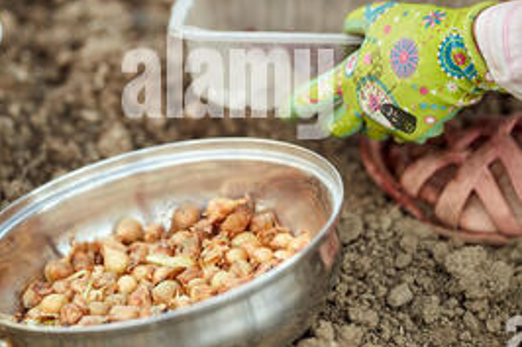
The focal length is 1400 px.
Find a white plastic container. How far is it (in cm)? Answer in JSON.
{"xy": [295, 8], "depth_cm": 109.1}
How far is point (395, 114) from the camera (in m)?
0.879
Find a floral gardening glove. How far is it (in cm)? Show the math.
Position in the image: (401, 73)
Endpoints: (283, 114), (493, 2)
Size in pixels = sqrt((493 - 283)^2 + (114 - 2)^2) = 238 px
True size: about 14.8 cm
Distance = focal length * true size / size in pixels = 1400 * 14.8 / 238 = 87.1 cm
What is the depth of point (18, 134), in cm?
103.1
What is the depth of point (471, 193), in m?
0.905
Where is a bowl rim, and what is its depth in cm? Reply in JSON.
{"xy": [140, 161], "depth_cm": 90.9}
